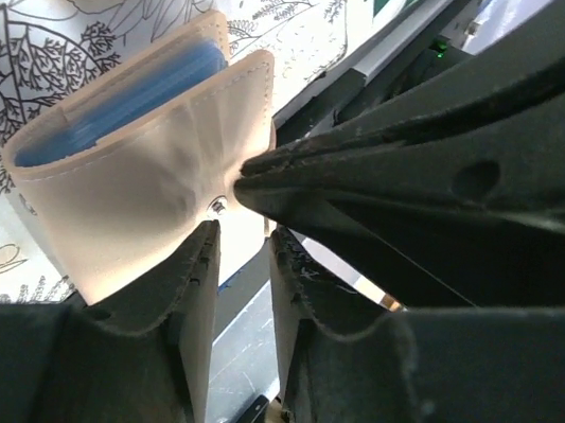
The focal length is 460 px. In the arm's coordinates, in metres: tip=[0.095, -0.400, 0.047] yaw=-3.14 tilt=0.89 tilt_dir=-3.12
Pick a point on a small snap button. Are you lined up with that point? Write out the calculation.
Small snap button: at (218, 204)
Spot straight below the gripper: (217, 213)
Gap right in the image ≈ 0.002 m
Gap up in the image ≈ 0.003 m
Image right, in the arm's axes = (cos(yaw), sin(yaw)) = (cos(-3.14), sin(-3.14)) = (-1.000, -0.002)
Image up, in the arm's axes = (-sin(yaw), cos(yaw)) = (0.002, -1.000)
Move = gap right * image right + gap up * image up = 0.002 * (-1.000, -0.002) + 0.003 * (0.002, -1.000) = (-0.002, -0.003) m
New position = tip + move = (0.095, -0.400) + (-0.002, -0.003) = (0.093, -0.403) m
Length of the move = sqrt((-0.002)^2 + (-0.003)^2) = 0.004 m
Lined up (within 0.02 m)? 0.004 < 0.02, so yes
